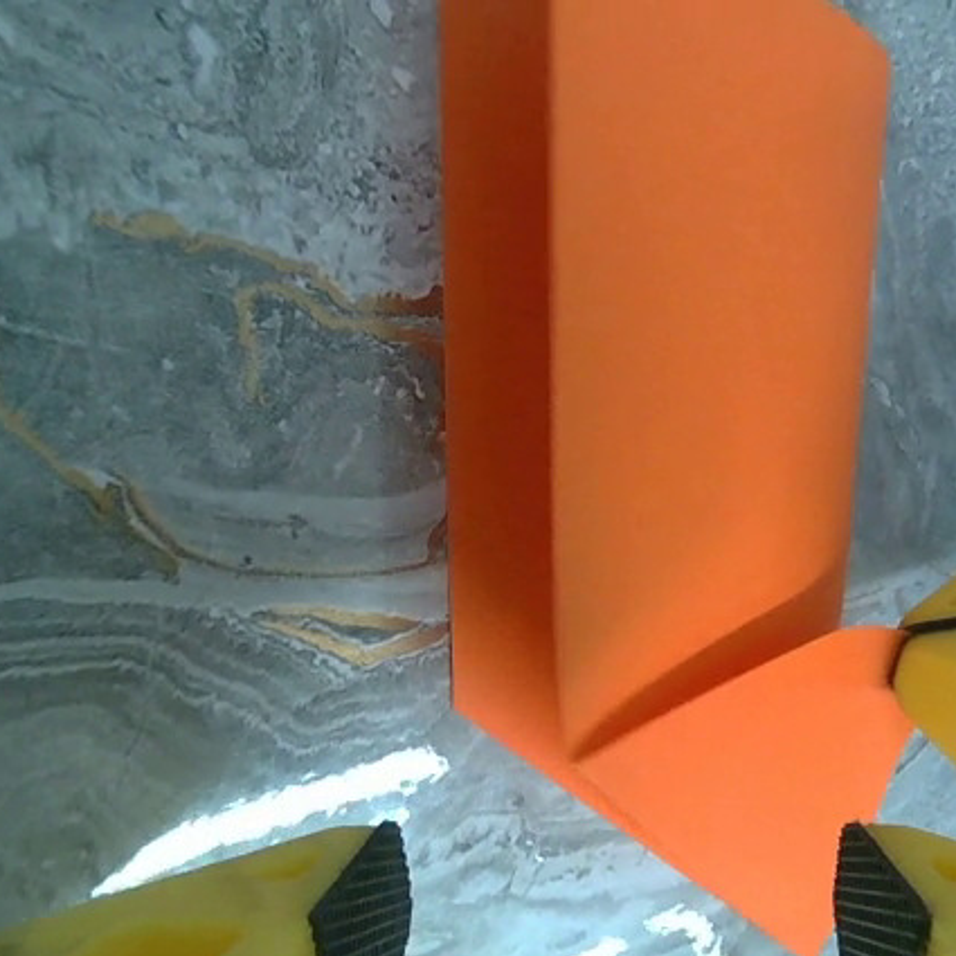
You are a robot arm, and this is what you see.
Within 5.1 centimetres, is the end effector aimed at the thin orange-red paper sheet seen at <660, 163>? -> no
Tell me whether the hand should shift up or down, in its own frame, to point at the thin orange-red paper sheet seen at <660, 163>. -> up
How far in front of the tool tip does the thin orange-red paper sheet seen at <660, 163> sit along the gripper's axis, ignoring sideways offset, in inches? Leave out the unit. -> 1.9
